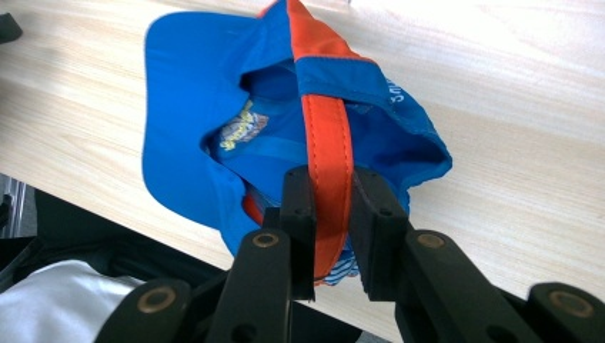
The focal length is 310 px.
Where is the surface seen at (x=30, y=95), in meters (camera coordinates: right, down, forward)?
(-0.294, -0.082, 0.334)

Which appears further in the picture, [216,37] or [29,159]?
[29,159]

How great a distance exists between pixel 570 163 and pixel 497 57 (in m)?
0.087

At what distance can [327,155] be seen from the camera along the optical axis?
105mm

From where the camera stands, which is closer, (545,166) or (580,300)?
(580,300)

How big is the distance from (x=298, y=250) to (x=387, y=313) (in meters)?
0.212

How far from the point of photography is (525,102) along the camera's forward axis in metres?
0.212

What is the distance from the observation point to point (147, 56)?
0.903 ft

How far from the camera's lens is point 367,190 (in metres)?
0.086

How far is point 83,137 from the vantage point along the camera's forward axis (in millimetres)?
321

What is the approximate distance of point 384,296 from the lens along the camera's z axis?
0.266ft

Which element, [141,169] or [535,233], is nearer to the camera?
[535,233]

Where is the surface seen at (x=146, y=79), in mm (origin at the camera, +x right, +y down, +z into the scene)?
(-142, -84, 281)

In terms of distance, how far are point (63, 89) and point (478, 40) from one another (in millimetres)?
387

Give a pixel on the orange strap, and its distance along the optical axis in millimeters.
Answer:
[328,135], 108 millimeters

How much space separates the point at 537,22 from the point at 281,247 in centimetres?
24.0

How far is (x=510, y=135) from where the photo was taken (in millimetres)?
216

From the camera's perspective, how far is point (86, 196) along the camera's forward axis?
12.94 inches
